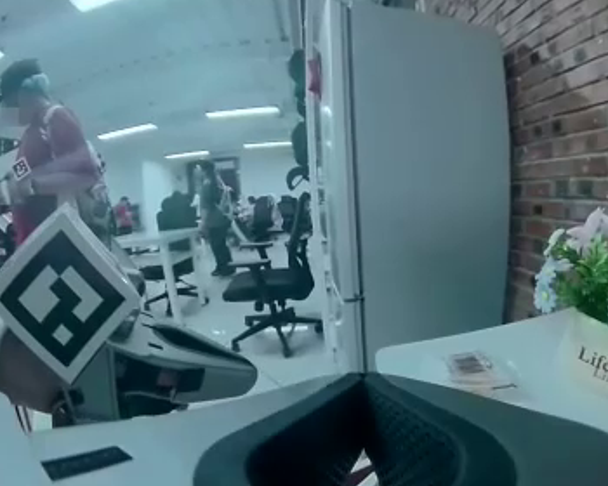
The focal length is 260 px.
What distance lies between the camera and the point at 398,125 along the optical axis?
60.4cm

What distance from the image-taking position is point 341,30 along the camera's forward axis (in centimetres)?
56.4

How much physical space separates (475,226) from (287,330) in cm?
161.6

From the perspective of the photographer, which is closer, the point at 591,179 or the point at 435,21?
the point at 591,179

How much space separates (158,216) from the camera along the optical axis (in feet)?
9.155

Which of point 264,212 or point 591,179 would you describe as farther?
point 264,212

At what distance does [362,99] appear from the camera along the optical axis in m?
0.598

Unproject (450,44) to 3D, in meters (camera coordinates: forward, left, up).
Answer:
(0.553, -0.382, 0.576)

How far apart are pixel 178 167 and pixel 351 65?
13.019ft

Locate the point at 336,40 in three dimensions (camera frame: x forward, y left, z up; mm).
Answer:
(567, -56, 513)

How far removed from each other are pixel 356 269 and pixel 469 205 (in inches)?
14.65

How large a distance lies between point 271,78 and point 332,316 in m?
3.349

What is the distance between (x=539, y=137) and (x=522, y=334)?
24.69 inches

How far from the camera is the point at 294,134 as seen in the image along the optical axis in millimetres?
1370

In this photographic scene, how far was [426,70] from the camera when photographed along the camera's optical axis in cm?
57.3

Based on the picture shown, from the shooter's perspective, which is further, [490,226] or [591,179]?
[490,226]

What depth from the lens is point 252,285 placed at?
1637 mm

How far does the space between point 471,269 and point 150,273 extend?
264.0 centimetres

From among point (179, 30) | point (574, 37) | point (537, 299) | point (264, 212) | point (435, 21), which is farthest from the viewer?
point (264, 212)

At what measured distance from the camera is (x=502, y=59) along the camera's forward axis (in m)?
0.552

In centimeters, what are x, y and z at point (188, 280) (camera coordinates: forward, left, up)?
(272.9, 120.6, -38.0)

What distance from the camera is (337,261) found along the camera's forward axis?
0.705m

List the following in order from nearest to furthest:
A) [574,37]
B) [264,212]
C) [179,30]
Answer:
[574,37] → [179,30] → [264,212]
